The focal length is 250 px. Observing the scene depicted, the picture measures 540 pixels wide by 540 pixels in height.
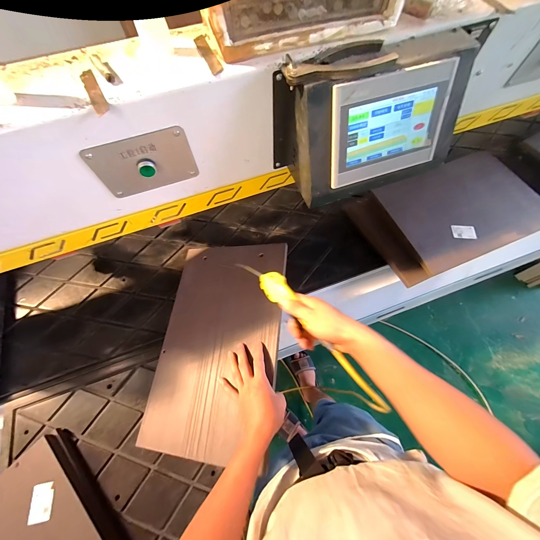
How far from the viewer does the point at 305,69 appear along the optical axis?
1.088 ft

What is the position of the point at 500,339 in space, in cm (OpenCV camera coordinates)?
(136.6, 41.1, 149.3)

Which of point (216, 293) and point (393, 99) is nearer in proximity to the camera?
point (393, 99)

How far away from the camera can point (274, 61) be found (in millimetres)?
350

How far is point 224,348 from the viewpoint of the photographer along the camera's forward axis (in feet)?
1.94

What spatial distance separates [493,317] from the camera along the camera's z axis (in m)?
1.56

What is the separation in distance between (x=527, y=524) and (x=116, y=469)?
0.68 meters

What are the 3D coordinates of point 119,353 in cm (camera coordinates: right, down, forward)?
(-39.4, 21.7, 65.7)

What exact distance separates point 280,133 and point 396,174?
23.0 cm

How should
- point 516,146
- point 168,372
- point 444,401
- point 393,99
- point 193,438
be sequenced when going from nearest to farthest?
point 444,401, point 393,99, point 193,438, point 168,372, point 516,146

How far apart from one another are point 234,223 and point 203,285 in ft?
0.80

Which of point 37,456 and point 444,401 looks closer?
point 444,401

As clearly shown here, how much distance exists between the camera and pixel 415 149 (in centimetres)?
44.4

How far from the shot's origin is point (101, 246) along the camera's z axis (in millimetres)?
782

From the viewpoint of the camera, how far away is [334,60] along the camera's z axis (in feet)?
1.16

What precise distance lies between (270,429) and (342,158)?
478 millimetres

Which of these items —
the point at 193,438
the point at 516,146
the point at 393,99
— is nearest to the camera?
the point at 393,99

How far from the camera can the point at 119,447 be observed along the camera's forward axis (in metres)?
0.56

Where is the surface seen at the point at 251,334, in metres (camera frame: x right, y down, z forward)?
(-0.044, 0.152, 0.589)

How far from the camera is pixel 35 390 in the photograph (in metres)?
0.63

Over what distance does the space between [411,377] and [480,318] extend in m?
1.63

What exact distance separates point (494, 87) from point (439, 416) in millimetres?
674
